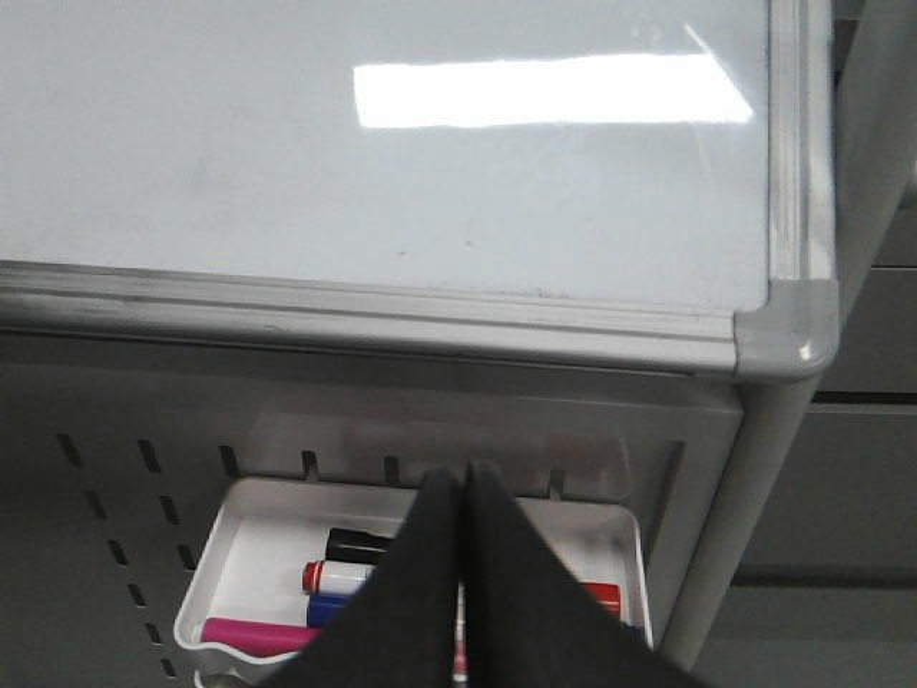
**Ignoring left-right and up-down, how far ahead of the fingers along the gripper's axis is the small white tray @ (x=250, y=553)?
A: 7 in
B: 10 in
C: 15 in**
A

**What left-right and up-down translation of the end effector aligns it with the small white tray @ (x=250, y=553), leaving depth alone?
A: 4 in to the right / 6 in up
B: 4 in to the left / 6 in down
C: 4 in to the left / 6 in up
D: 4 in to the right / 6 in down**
B

